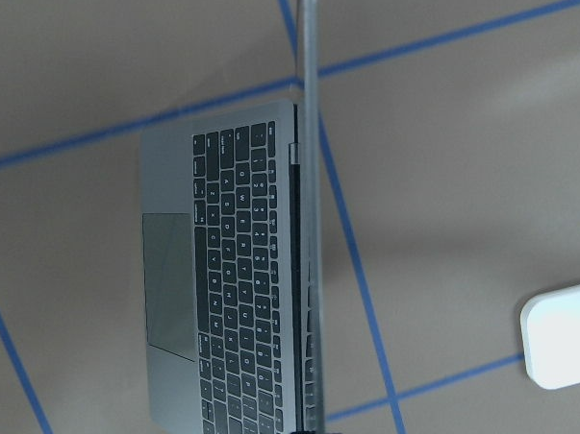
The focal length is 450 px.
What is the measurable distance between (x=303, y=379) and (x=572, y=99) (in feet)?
1.464

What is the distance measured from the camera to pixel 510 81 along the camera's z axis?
50.2 cm

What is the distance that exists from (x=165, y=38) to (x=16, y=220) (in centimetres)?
25.2

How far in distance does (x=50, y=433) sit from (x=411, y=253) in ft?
1.557

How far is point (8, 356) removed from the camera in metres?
0.501

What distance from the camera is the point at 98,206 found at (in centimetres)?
48.3

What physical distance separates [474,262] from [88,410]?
48.7 centimetres

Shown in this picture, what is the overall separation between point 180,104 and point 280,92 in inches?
4.22

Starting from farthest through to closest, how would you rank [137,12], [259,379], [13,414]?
[13,414], [137,12], [259,379]

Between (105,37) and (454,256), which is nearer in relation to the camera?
(105,37)

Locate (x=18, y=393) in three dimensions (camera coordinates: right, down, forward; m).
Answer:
(-0.313, 0.204, 0.508)

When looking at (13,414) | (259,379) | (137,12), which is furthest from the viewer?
(13,414)

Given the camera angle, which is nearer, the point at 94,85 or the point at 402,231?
the point at 94,85

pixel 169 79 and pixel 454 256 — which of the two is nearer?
pixel 169 79

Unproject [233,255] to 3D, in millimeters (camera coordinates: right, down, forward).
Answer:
(-47, 32, 366)

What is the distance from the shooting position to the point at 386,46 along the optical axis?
484 mm

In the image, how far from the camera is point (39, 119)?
463 millimetres

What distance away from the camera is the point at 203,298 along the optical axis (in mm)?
398

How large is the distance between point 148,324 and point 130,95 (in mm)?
245

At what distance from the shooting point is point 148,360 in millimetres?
489

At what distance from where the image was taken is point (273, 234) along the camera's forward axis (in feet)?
1.083

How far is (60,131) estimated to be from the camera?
46.7 centimetres

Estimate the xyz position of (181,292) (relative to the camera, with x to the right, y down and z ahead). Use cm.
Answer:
(-10.4, 7.2, 42.6)
